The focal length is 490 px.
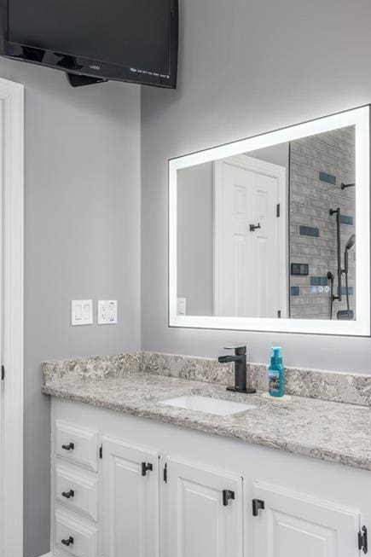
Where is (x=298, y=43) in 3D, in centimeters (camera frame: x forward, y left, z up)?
(197, -46, 95)

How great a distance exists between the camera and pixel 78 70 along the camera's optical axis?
211cm

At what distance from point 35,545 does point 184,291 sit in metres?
1.32

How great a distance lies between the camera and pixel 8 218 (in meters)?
2.09

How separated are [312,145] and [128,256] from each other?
1130 millimetres

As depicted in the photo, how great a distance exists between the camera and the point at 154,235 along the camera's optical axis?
2.58m

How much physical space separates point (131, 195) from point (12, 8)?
1.02 meters

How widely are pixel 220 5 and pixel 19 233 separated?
1.40 meters

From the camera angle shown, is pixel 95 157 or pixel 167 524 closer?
pixel 167 524

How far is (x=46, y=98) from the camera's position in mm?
2262

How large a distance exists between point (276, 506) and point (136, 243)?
1.59 meters

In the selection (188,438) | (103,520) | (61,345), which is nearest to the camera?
(188,438)

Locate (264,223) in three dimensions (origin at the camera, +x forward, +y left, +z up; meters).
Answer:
(2.09, -0.34, 0.24)

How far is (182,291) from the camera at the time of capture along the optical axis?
244 centimetres

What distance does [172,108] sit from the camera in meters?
2.49

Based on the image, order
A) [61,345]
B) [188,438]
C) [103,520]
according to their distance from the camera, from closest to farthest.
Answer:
[188,438]
[103,520]
[61,345]

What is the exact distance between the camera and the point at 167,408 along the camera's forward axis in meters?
1.76

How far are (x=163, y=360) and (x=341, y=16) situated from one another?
170cm

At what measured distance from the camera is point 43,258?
223cm

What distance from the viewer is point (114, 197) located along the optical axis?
254cm

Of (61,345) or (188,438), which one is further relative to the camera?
(61,345)

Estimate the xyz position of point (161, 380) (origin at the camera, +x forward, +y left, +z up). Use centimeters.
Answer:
(236, 11, -49)
